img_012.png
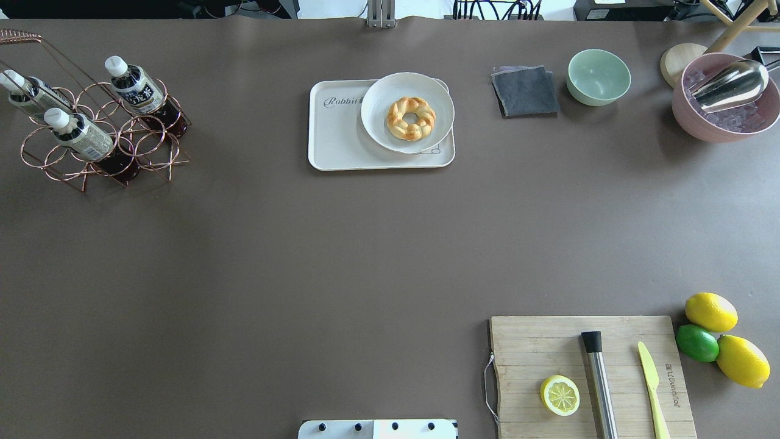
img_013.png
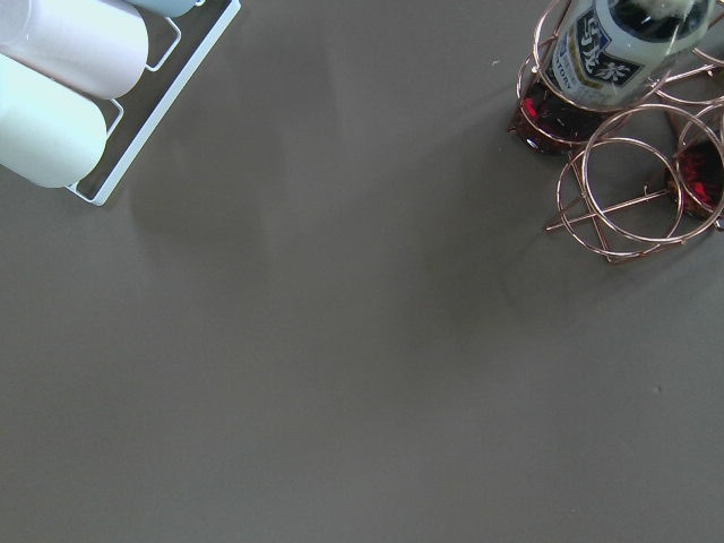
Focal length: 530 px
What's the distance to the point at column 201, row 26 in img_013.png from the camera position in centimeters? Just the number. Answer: 47.8
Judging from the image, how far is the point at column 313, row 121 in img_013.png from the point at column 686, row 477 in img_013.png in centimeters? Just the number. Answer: 41.3
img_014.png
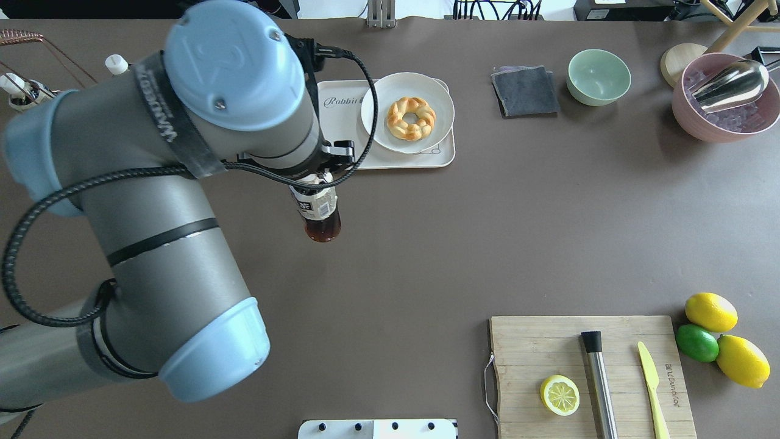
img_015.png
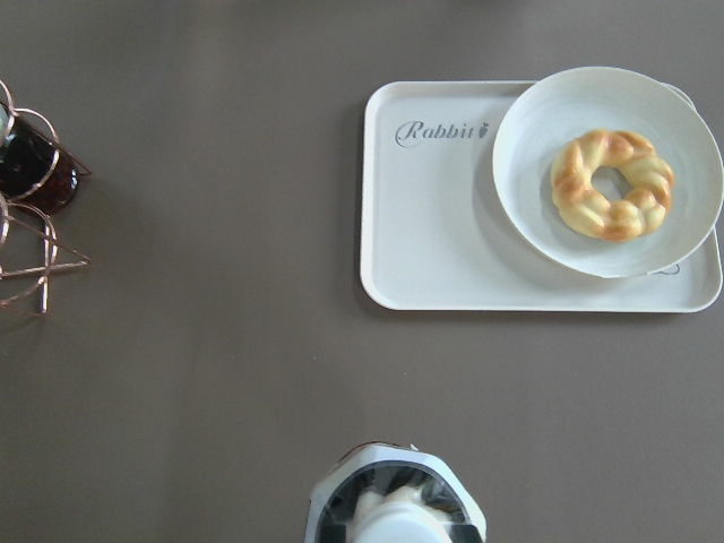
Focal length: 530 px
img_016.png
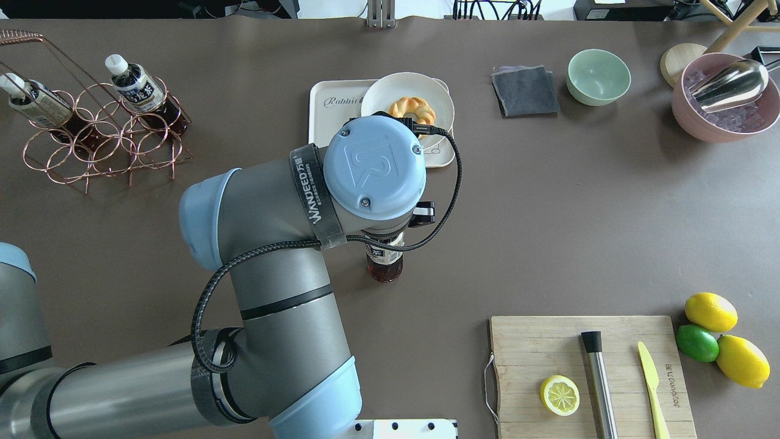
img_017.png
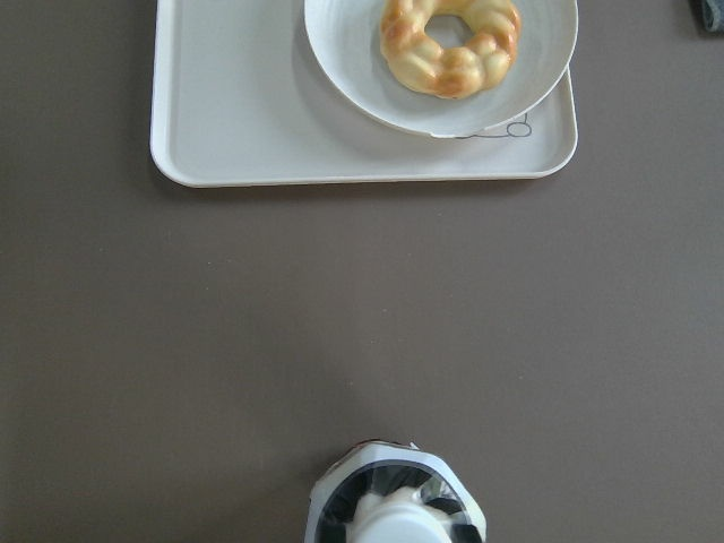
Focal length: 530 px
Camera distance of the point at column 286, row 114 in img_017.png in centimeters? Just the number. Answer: 39.1
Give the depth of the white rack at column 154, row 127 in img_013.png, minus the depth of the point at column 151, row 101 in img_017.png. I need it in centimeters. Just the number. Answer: 8.0
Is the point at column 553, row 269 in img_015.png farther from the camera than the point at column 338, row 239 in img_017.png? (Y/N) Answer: Y
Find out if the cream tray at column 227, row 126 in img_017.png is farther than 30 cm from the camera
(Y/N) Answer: Y
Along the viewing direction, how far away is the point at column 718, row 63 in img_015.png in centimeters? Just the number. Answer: 51.4
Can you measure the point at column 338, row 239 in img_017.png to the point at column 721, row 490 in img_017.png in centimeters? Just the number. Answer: 30.6
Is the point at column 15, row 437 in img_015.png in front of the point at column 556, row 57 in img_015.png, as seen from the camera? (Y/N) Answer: Y
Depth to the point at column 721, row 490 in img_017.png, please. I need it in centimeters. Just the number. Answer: 34.5
